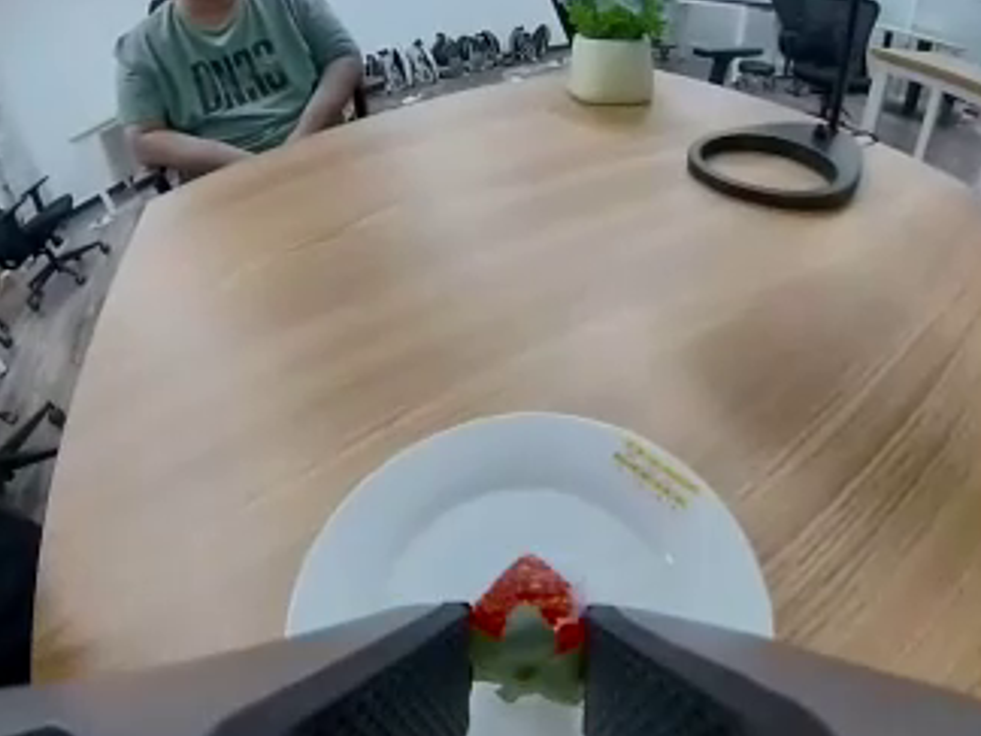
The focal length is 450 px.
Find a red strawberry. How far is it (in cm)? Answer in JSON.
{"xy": [528, 613], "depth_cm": 9.1}
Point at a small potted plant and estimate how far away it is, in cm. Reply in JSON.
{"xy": [613, 31], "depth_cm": 45.3}
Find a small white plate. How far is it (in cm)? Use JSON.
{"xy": [470, 498], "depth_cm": 16.3}
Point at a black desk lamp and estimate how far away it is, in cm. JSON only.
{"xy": [779, 165], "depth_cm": 36.6}
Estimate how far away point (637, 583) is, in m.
0.14
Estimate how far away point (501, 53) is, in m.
4.54
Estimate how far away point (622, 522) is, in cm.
15.4
